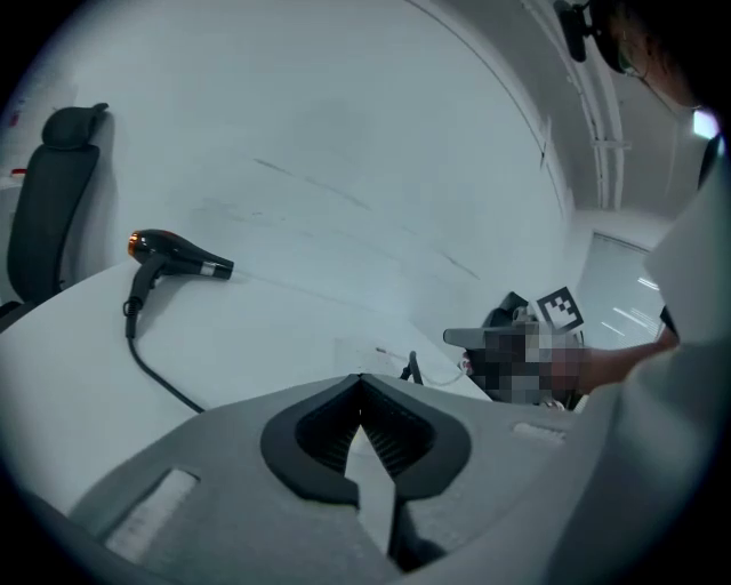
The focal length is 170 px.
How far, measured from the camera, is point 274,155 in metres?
0.353

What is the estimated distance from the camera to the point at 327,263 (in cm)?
50.9

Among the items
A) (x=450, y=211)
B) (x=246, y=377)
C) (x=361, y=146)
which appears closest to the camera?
(x=246, y=377)

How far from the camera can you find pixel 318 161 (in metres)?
0.394

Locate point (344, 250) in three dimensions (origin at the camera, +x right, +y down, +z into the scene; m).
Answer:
(-0.057, -0.119, 0.513)

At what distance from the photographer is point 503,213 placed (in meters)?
0.687

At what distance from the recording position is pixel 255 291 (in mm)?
381

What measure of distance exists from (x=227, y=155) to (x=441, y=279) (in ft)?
2.755

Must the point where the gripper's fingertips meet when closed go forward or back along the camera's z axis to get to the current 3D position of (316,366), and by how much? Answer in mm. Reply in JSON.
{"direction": "forward", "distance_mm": 151}

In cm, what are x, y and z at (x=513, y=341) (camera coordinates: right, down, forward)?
(19.1, 6.5, 17.5)

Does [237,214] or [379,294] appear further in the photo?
[379,294]

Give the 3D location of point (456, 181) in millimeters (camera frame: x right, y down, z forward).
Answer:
(351, -412, 541)

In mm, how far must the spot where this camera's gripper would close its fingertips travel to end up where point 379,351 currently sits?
239

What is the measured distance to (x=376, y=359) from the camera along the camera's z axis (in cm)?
31.2

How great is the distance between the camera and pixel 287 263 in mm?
469

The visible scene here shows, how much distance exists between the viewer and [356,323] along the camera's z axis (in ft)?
1.548

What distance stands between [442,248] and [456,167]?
319 millimetres

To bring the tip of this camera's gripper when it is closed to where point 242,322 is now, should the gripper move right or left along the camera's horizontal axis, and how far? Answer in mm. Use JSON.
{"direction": "left", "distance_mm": 221}

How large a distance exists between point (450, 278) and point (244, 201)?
2.602ft

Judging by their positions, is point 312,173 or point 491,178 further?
point 491,178

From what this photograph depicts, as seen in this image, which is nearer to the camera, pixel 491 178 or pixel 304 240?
pixel 304 240

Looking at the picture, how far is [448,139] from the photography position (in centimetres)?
46.9

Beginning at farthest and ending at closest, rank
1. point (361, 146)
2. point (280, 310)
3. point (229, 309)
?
point (361, 146) > point (280, 310) > point (229, 309)

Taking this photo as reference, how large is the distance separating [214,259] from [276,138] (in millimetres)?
346

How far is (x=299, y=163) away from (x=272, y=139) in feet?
0.335

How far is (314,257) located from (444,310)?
2.084 ft

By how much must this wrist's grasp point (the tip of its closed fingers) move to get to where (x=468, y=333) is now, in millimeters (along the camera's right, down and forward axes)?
(138, 6, 103)
